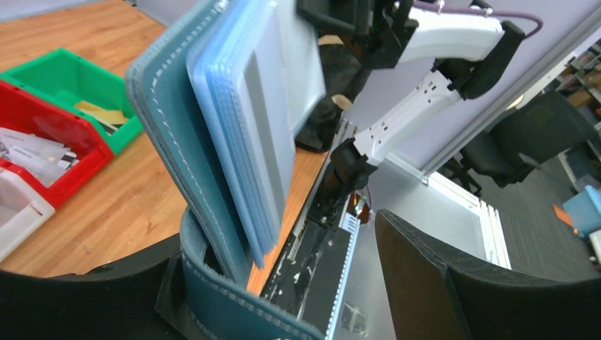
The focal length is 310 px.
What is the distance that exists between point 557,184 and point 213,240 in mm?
4962

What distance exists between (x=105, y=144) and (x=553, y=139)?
260.1cm

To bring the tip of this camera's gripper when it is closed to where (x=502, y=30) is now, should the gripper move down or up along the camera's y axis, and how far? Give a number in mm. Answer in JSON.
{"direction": "up", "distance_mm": 214}

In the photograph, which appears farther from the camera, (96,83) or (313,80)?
(96,83)

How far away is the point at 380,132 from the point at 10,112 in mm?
595

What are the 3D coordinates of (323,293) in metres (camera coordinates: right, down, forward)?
(0.031, 0.211, 0.534)

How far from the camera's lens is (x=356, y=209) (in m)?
0.71

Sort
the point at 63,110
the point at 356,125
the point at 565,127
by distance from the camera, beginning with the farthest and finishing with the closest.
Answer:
the point at 565,127, the point at 356,125, the point at 63,110

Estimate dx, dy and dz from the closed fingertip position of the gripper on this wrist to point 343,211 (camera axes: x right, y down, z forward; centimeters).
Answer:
(8.4, 6.7, 53.6)

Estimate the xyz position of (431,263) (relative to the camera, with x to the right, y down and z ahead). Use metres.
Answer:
(0.033, 0.024, 0.081)

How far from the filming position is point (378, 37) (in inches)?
12.40

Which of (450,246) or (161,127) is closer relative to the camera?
(161,127)

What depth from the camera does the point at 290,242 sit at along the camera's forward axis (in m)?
0.58

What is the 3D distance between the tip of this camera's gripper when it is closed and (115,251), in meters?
0.41

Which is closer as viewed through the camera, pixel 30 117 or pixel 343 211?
pixel 30 117

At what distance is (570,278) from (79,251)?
3441 mm

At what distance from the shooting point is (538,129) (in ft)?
7.24

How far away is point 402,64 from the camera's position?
2.577ft

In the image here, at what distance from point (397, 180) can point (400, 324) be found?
0.79 metres

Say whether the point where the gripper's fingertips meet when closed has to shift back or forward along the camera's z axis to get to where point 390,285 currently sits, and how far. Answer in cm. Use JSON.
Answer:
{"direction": "back", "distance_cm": 3.2}

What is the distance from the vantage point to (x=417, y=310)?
0.295 feet

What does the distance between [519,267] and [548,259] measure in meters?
0.51

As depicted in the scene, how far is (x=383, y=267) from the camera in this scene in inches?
5.02

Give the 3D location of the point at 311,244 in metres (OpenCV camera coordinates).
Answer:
(0.011, 0.138, 0.593)

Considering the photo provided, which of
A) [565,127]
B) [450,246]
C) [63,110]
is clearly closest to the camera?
[450,246]

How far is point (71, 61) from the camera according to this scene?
526 millimetres

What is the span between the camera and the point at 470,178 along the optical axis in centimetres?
264.4
